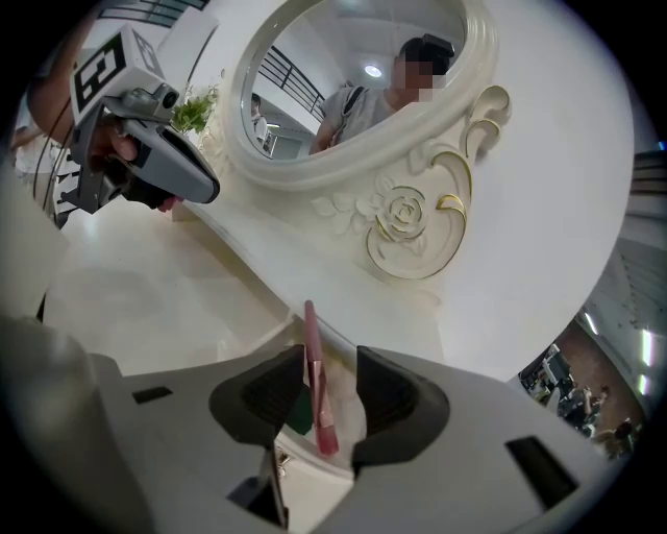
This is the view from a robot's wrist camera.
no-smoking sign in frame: no
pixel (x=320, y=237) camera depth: 251 millimeters
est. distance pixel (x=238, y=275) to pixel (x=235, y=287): 28 millimeters
